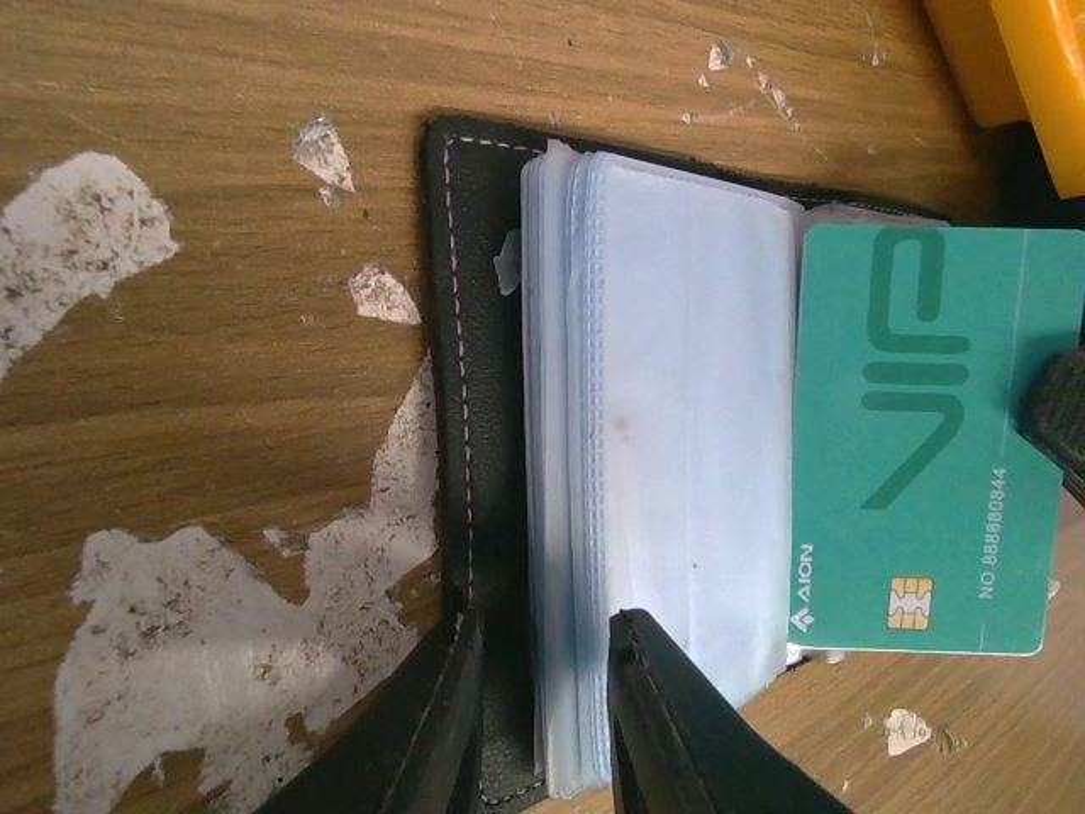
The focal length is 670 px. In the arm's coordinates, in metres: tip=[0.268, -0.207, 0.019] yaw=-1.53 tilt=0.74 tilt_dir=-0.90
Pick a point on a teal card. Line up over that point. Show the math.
Teal card: at (928, 504)
Where the gripper would land: (535, 647)
Error right in the image ≈ 0.078 m
Error up in the image ≈ 0.015 m
Image right, in the arm's axes = (cos(yaw), sin(yaw)) = (cos(-1.53), sin(-1.53)) = (0.041, -0.999)
Image up, in the arm's axes = (-sin(yaw), cos(yaw)) = (0.999, 0.041)
Move = error right · image right + error up · image up = 0.078 · (0.041, -0.999) + 0.015 · (0.999, 0.041) = (0.018, -0.077) m
Target = tip + move = (0.268, -0.207) + (0.018, -0.077) = (0.286, -0.284) m
Distance to move = √(0.018² + (-0.077)²) = 0.079 m
Lined up before moving (within 0.02 m)? 0.079 ≥ 0.02, so no
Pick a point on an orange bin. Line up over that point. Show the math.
Orange bin: at (1011, 50)
Where the gripper would land: (535, 647)
Error right in the image ≈ 0.119 m
Error up in the image ≈ 0.112 m
Image right, in the arm's axes = (cos(yaw), sin(yaw)) = (cos(-1.53), sin(-1.53)) = (0.041, -0.999)
Image up, in the arm's axes = (-sin(yaw), cos(yaw)) = (0.999, 0.041)
Move = error right · image right + error up · image up = 0.119 · (0.041, -0.999) + 0.112 · (0.999, 0.041) = (0.117, -0.114) m
Target = tip + move = (0.268, -0.207) + (0.117, -0.114) = (0.385, -0.321) m
Distance to move = √(0.117² + (-0.114)²) = 0.163 m
Lined up before moving (within 0.02 m)? 0.163 ≥ 0.02, so no
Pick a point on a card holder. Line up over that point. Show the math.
Card holder: at (472, 156)
Where the gripper would land: (535, 647)
Error right in the image ≈ -0.007 m
Error up in the image ≈ 0.070 m
Image right, in the arm's axes = (cos(yaw), sin(yaw)) = (cos(-1.53), sin(-1.53)) = (0.041, -0.999)
Image up, in the arm's axes = (-sin(yaw), cos(yaw)) = (0.999, 0.041)
Move = error right · image right + error up · image up = -0.007 · (0.041, -0.999) + 0.070 · (0.999, 0.041) = (0.070, 0.010) m
Target = tip + move = (0.268, -0.207) + (0.070, 0.010) = (0.338, -0.197) m
Distance to move = √(0.070² + 0.010²) = 0.071 m
Lined up before moving (within 0.02 m)? 0.071 ≥ 0.02, so no
